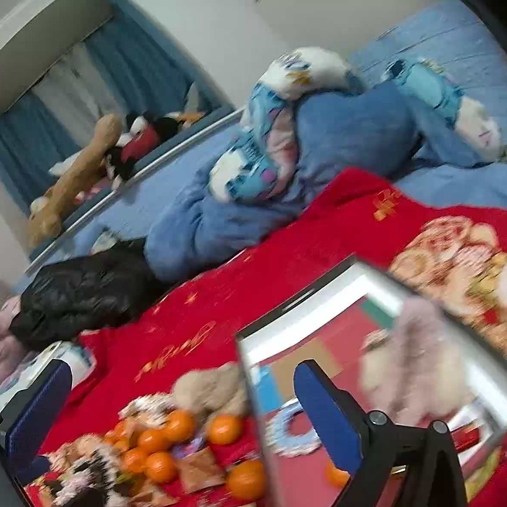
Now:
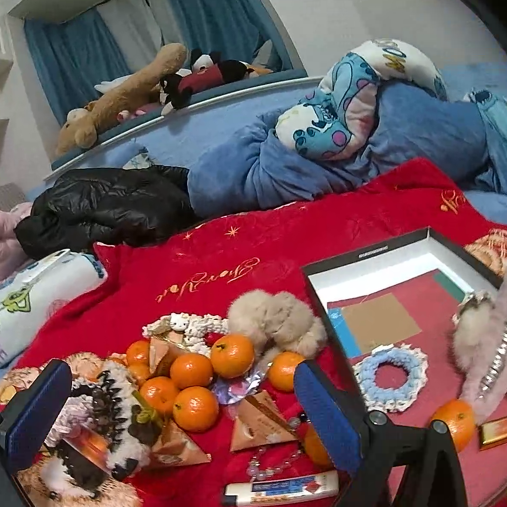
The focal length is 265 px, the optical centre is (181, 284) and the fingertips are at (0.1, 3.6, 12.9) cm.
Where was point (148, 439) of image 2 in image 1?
[127, 493]
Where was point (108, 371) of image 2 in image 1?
[98, 450]
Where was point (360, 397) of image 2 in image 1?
[267, 448]
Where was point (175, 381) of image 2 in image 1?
[144, 450]
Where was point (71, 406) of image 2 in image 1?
[76, 479]
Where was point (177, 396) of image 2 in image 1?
[146, 461]
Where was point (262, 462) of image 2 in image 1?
[209, 499]
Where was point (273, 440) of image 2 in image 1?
[210, 484]
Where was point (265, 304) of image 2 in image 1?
[196, 382]
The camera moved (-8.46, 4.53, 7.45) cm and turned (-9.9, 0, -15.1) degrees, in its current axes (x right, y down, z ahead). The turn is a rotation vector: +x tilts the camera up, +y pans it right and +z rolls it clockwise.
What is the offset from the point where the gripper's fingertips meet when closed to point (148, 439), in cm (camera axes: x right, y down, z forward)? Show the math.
In image 1: (127, 493)
Lens distortion: too large to triangulate
Estimated depth ~ 16.3 cm
Right of the camera ~ -2.4 cm
Down from the camera ~ 10.9 cm
Offset = (right, down, depth) - fingertips = (-2.4, 10.9, 16.3) - (0.1, 3.6, 12.9) = (-2.5, 7.3, 3.4) cm
Is that point where the fingertips would close? no
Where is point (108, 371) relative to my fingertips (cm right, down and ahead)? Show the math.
In image 1: (98, 450)
Lens distortion: too large to triangulate
Estimated depth ~ 23.8 cm
Right of the camera ~ -7.1 cm
Down from the camera ~ 8.3 cm
Offset = (right, down, depth) - fingertips = (-7.1, 8.3, 23.8) - (0.1, 3.6, 12.9) = (-7.2, 4.7, 10.9) cm
Is that point where the fingertips would close? no
